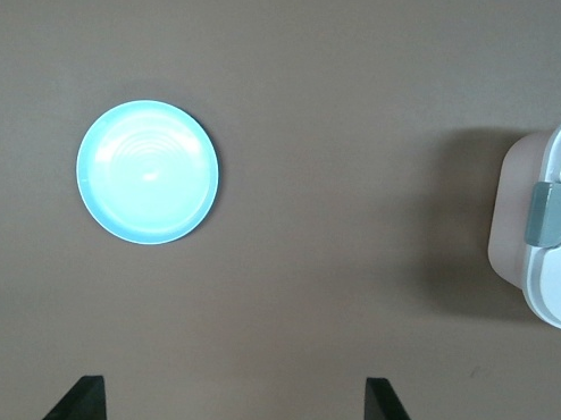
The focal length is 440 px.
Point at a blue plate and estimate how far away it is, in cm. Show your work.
Pixel: (147, 157)
Opposite edges: (96, 121), (198, 223)
Apparent size = sqrt((198 - 96)^2 + (223 - 121)^2) = 144 px
Physical size ≈ 18.6 cm
Depth = focal length * physical size / apparent size = 440 * 18.6 / 144 = 56.8 cm
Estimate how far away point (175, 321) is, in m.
0.621
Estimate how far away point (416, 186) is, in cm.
58.5
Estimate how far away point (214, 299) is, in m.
0.614
